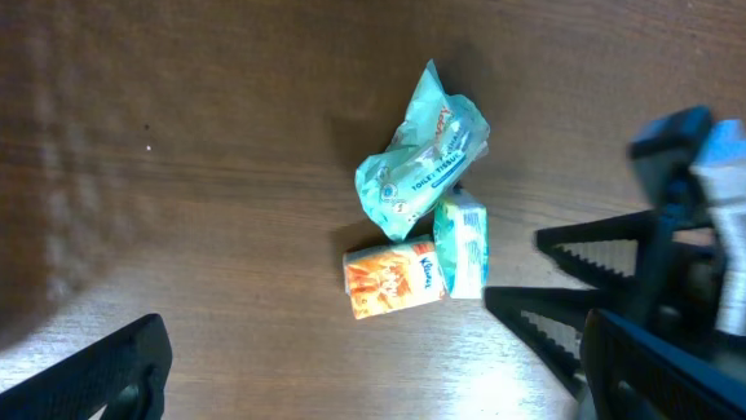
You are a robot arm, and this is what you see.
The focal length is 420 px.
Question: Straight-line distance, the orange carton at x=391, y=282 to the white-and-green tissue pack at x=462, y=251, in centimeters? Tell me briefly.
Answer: Around 6.5 cm, point to point.

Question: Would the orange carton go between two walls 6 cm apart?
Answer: no

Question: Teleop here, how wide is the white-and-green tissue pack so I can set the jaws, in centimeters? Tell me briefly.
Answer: Close to 4.1 cm.

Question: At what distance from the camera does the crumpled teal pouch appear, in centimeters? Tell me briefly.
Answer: Roughly 29.4 cm.

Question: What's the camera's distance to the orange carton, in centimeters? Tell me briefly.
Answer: Close to 33.3 cm.

